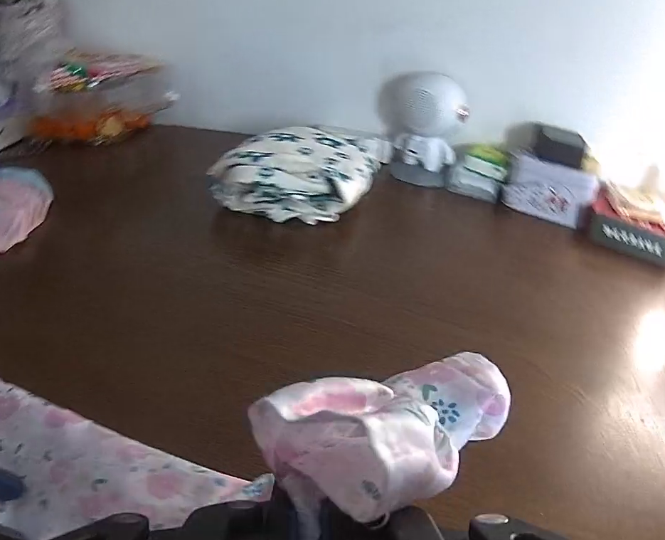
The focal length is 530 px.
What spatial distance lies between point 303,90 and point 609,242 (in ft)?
1.47

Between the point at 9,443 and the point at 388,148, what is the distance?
56.2 centimetres

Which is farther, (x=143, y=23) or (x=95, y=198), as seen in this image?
(x=143, y=23)

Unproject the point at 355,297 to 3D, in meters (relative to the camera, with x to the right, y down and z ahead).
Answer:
(0.018, 0.021, 0.415)

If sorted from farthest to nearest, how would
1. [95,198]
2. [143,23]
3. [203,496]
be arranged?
[143,23], [95,198], [203,496]

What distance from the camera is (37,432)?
252 millimetres

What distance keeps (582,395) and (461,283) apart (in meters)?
0.15

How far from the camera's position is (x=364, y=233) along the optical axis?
1.683ft

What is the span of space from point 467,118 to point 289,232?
30.4 cm

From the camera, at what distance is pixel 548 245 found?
528 millimetres

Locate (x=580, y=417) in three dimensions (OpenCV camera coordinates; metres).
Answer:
(0.166, 0.093, 0.316)

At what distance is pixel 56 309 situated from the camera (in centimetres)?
38.1

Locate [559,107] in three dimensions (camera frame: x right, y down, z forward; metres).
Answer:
(0.278, -0.208, 0.596)

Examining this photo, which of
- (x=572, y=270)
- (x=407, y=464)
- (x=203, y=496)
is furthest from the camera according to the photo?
(x=572, y=270)

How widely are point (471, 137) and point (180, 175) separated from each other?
14.40 inches

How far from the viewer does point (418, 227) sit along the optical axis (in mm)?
532

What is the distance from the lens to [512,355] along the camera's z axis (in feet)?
1.21

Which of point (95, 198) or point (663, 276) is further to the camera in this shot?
point (95, 198)

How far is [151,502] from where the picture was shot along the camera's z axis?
0.780 ft

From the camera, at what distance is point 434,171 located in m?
0.64

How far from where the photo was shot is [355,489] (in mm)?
89

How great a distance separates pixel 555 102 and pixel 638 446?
0.45 metres

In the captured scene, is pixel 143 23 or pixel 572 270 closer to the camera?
pixel 572 270
